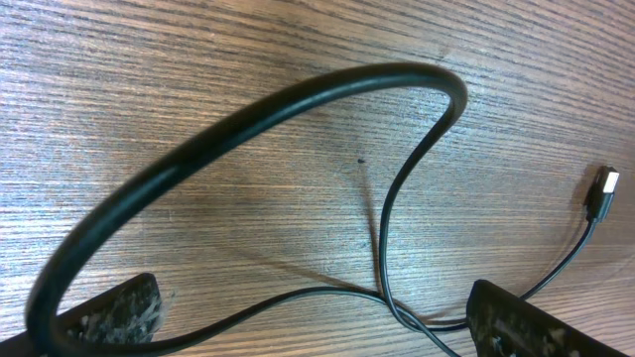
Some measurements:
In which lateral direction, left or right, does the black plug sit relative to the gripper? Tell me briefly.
Right, I think.

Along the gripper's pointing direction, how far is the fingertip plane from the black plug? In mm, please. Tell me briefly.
Around 95 mm forward.

